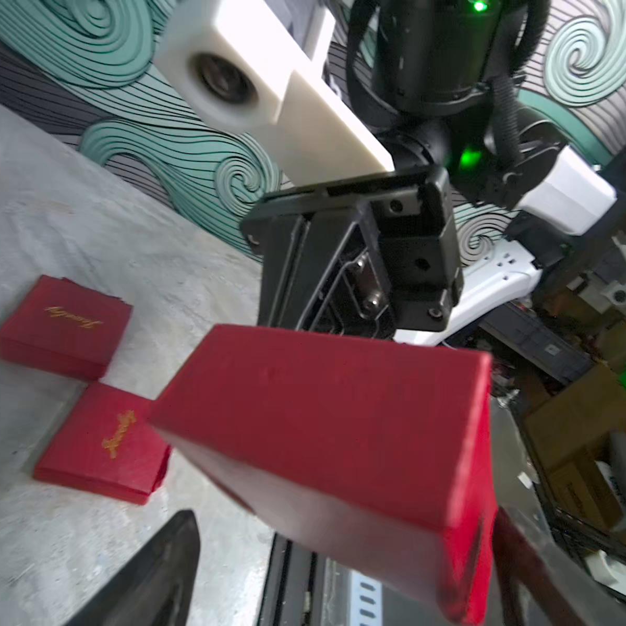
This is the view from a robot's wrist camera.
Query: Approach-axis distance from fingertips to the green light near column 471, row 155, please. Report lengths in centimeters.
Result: About 20.2 cm
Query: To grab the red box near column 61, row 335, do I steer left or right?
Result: Left
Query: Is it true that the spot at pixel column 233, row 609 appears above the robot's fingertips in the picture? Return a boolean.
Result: False
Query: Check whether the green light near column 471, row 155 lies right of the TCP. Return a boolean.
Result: True
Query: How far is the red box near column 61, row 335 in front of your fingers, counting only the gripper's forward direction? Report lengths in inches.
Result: About 8.7 in
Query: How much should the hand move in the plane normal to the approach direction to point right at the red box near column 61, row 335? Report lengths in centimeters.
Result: Left 26.1 cm and down 7.0 cm
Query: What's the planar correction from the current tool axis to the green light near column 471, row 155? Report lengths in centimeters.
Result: Right 8.8 cm and up 7.3 cm
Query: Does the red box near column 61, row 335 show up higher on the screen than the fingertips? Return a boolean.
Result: True
